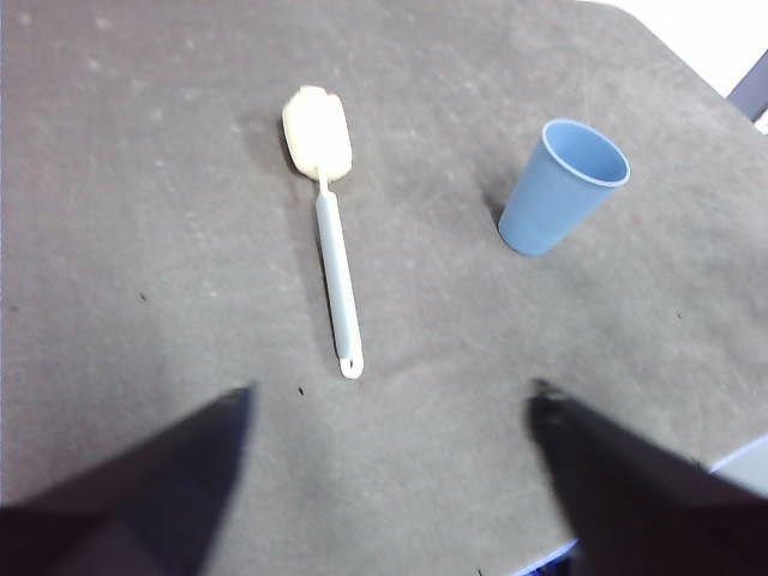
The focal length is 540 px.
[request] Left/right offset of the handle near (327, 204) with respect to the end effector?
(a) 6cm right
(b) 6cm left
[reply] (b)
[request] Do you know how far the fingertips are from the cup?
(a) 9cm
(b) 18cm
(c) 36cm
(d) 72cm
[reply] (c)
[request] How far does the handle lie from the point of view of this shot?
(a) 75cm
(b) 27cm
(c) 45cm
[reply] (c)
